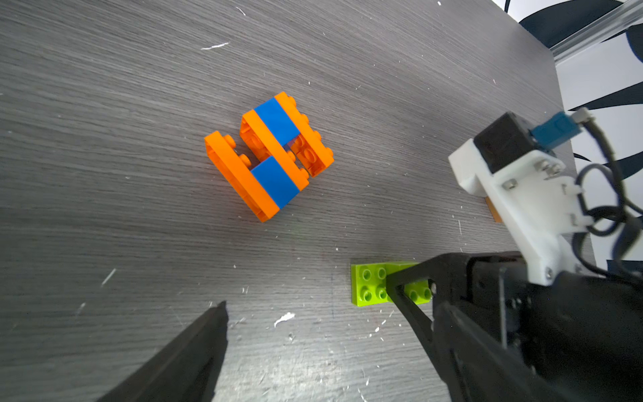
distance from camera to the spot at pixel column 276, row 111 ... 16.7 cm
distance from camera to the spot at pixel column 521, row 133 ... 13.1 cm
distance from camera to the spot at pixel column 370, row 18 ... 28.2 cm
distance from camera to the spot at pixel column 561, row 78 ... 58.0 cm
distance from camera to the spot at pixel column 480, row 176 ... 14.0 cm
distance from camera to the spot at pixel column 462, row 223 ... 28.0 cm
